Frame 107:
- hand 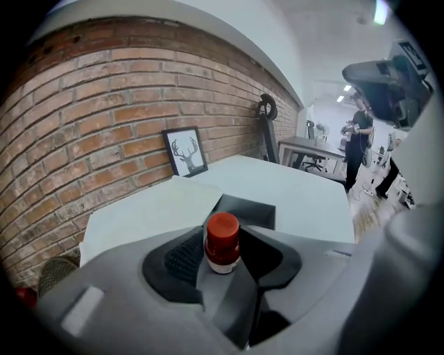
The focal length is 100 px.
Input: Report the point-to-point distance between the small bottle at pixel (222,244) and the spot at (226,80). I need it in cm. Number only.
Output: 69.1
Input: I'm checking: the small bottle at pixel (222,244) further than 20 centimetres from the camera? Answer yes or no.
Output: no
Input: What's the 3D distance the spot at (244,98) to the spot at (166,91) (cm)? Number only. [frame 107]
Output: 50.1
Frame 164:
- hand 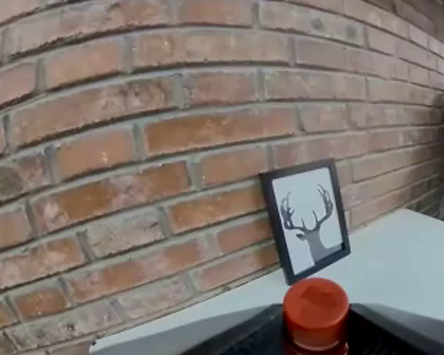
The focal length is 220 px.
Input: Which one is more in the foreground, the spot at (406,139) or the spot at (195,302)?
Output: spot at (195,302)
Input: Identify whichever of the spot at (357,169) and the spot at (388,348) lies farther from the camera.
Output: spot at (357,169)
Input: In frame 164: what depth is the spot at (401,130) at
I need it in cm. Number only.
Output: 42.8
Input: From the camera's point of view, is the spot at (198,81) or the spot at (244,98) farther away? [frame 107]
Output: spot at (244,98)
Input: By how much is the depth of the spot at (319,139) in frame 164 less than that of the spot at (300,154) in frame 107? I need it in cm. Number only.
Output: 53.1
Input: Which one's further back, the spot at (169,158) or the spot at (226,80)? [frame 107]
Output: spot at (226,80)
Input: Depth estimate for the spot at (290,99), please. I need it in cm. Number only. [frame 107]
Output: 127.6
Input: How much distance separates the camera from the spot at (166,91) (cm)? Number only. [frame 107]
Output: 29.8
